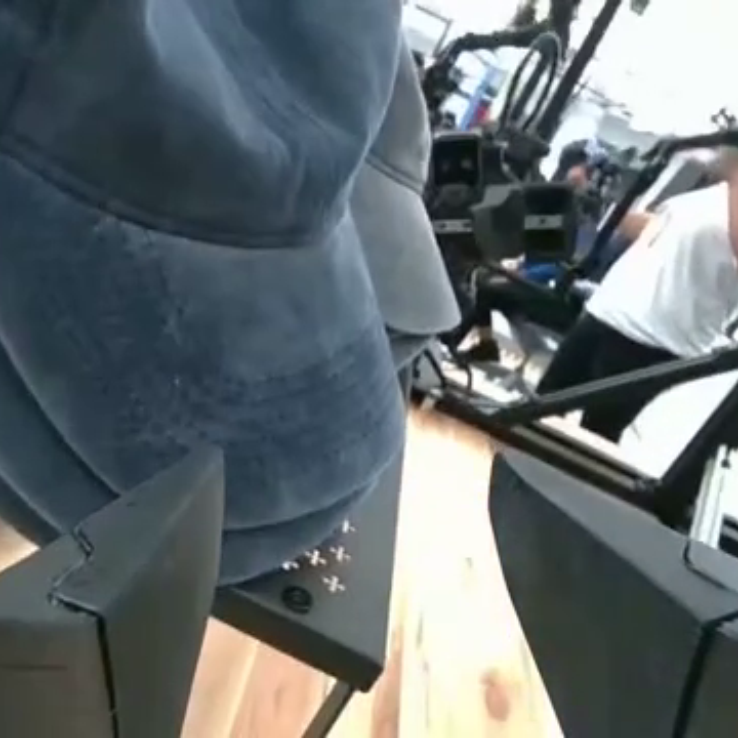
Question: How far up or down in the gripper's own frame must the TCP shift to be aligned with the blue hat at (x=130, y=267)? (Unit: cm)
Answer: Up: 2.4 cm

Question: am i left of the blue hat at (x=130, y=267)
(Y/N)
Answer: N

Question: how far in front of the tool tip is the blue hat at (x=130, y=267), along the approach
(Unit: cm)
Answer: About 7.1 cm

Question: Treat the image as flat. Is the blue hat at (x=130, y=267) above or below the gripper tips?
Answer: Above

